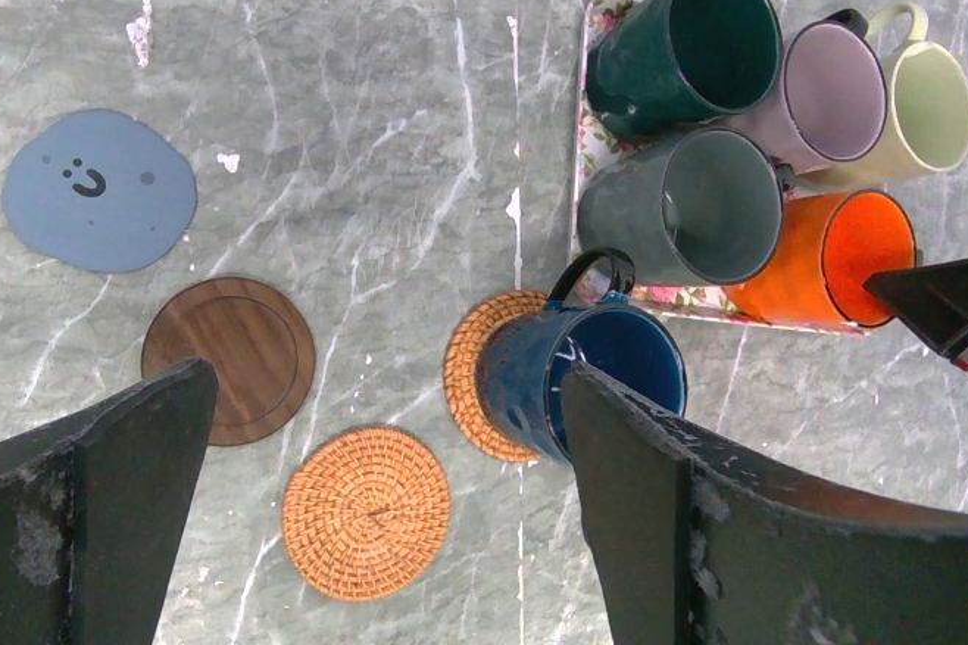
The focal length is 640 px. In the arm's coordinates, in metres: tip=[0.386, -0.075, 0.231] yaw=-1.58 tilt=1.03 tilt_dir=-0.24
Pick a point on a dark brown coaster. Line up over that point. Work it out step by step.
Dark brown coaster: pixel (231, 324)
Going straight down, the gripper lands at: (260, 362)
Error right in the picture: about -0.016 m
Error up in the picture: about 0.020 m
Picture right, in the arm's axes = (cos(yaw), sin(yaw)) = (cos(-1.58), sin(-1.58)) = (-0.009, -1.000)
Picture up, in the arm's axes = (-sin(yaw), cos(yaw)) = (1.000, -0.009)
Move = error right * picture right + error up * picture up = -0.016 * (-0.009, -1.000) + 0.020 * (1.000, -0.009) = (0.020, 0.016) m
Goal = tip + move = (0.386, -0.075) + (0.020, 0.016) = (0.406, -0.059) m
Length of the move = sqrt(0.020^2 + 0.016^2) = 0.026 m
Lined up before moving (within 0.02 m)? 0.026 >= 0.02, so no
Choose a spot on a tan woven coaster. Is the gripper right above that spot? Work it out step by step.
Tan woven coaster: pixel (367, 505)
Going straight down, the gripper lands at: (260, 362)
Error right in the picture: about 0.063 m
Error up in the picture: about -0.081 m
Picture right, in the arm's axes = (cos(yaw), sin(yaw)) = (cos(-1.58), sin(-1.58)) = (-0.009, -1.000)
Picture up, in the arm's axes = (-sin(yaw), cos(yaw)) = (1.000, -0.009)
Move = error right * picture right + error up * picture up = 0.063 * (-0.009, -1.000) + (-0.081) * (1.000, -0.009) = (-0.082, -0.062) m
Goal = tip + move = (0.386, -0.075) + (-0.082, -0.062) = (0.304, -0.137) m
Length of the move = sqrt((-0.082)^2 + (-0.062)^2) = 0.103 m
Lined up (within 0.02 m)? 0.103 >= 0.02, so no
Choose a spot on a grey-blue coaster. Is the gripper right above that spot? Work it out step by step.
Grey-blue coaster: pixel (97, 199)
Going straight down, the gripper lands at: (260, 362)
Error right in the picture: about -0.085 m
Error up in the picture: about 0.082 m
Picture right, in the arm's axes = (cos(yaw), sin(yaw)) = (cos(-1.58), sin(-1.58)) = (-0.009, -1.000)
Picture up, in the arm's axes = (-sin(yaw), cos(yaw)) = (1.000, -0.009)
Move = error right * picture right + error up * picture up = -0.085 * (-0.009, -1.000) + 0.082 * (1.000, -0.009) = (0.083, 0.084) m
Goal = tip + move = (0.386, -0.075) + (0.083, 0.084) = (0.469, 0.009) m
Length of the move = sqrt(0.083^2 + 0.084^2) = 0.118 m
Lined up (within 0.02 m)? 0.118 >= 0.02, so no
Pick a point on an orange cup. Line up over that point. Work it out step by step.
Orange cup: pixel (846, 236)
Going straight down, the gripper lands at: (260, 362)
Error right in the picture: about 0.351 m
Error up in the picture: about 0.082 m
Picture right, in the arm's axes = (cos(yaw), sin(yaw)) = (cos(-1.58), sin(-1.58)) = (-0.009, -1.000)
Picture up, in the arm's axes = (-sin(yaw), cos(yaw)) = (1.000, -0.009)
Move = error right * picture right + error up * picture up = 0.351 * (-0.009, -1.000) + 0.082 * (1.000, -0.009) = (0.079, -0.352) m
Goal = tip + move = (0.386, -0.075) + (0.079, -0.352) = (0.465, -0.427) m
Length of the move = sqrt(0.079^2 + (-0.352)^2) = 0.361 m
Lined up before moving (within 0.02 m)? 0.361 >= 0.02, so no
